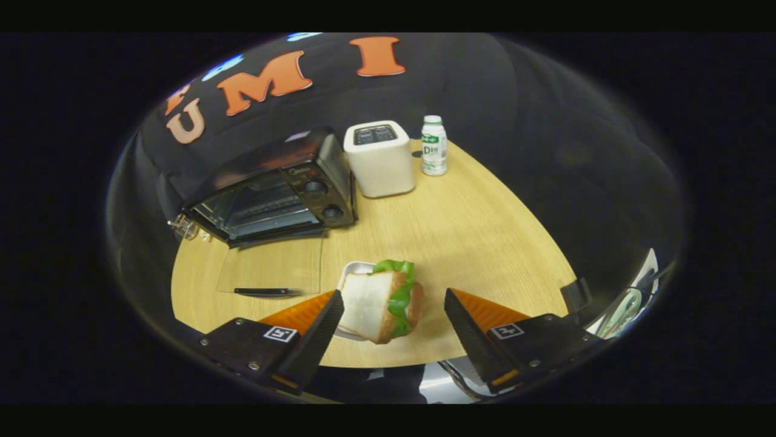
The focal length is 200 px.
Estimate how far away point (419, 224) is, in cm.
36.1
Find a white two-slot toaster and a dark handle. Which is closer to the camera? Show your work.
White two-slot toaster: pixel (380, 159), depth: about 32.6 cm
Dark handle: pixel (262, 292), depth: about 27.3 cm
Compare the depths: 27.3 < 32.6
Closer: dark handle
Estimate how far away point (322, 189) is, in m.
0.271
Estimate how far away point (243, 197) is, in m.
0.350
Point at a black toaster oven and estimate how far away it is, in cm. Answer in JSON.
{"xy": [273, 188], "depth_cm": 36.2}
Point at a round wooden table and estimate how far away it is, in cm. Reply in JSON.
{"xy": [479, 237], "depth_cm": 32.8}
